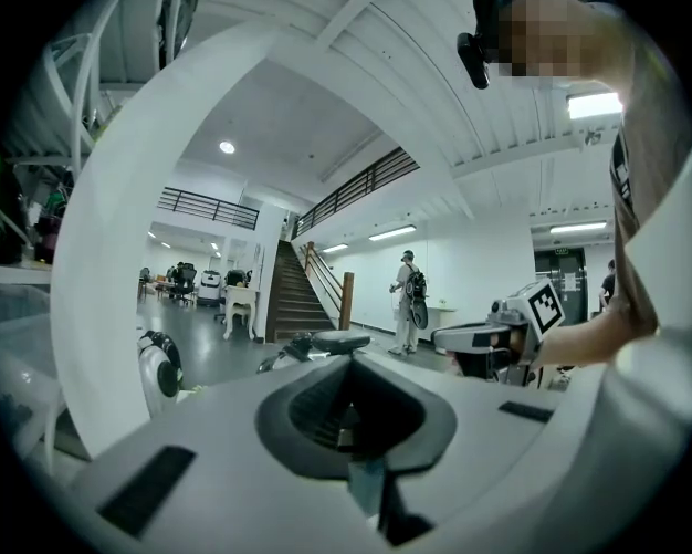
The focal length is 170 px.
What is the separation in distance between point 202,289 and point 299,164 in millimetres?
5439

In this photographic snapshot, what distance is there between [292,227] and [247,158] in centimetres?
329.5

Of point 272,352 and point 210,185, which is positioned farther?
point 210,185

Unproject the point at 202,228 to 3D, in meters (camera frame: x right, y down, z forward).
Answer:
(-4.796, -1.614, 4.450)

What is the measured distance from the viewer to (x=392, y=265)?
13.082 ft

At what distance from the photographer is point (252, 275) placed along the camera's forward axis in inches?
108.93

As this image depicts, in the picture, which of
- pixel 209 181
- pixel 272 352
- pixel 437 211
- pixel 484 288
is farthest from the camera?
pixel 209 181

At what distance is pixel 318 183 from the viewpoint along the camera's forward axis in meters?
6.560

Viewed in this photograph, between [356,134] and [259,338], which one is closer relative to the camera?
[259,338]

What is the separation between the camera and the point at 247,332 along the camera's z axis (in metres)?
2.505

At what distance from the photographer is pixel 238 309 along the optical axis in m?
2.410

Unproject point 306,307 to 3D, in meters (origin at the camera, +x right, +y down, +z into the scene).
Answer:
(-0.820, 0.649, 3.392)

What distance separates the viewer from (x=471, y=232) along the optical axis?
260.0 centimetres

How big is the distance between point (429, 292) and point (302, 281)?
10.048 feet

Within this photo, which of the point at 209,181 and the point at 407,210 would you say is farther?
the point at 209,181

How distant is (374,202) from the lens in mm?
2980

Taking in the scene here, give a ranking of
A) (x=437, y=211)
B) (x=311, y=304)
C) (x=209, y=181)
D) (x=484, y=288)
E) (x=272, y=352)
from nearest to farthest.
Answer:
(x=272, y=352)
(x=484, y=288)
(x=437, y=211)
(x=311, y=304)
(x=209, y=181)

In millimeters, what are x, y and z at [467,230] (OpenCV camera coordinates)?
(2293, -880, 2668)

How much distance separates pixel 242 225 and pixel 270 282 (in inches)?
185.19

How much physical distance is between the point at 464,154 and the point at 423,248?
6.850ft

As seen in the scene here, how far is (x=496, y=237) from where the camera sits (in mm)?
2233

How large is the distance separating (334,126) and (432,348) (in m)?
6.077

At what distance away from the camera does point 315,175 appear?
240.46 inches
